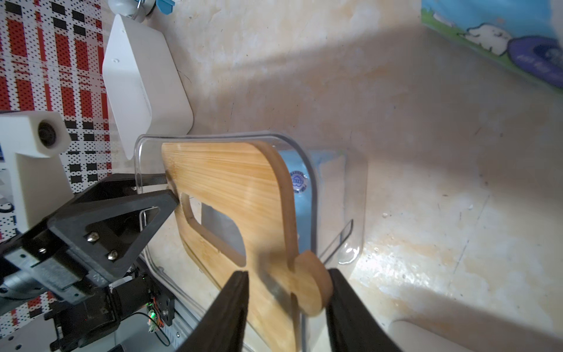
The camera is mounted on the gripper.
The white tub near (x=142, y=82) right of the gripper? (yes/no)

no

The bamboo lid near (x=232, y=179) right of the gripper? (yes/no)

no

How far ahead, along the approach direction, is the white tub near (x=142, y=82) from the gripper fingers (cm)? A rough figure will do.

22 cm

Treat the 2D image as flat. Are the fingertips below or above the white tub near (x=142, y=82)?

below

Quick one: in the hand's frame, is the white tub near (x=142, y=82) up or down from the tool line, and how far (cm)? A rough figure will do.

7 cm up

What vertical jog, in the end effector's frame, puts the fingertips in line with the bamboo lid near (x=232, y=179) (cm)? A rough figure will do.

4 cm up

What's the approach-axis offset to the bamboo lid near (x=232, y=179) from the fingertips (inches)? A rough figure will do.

1 in

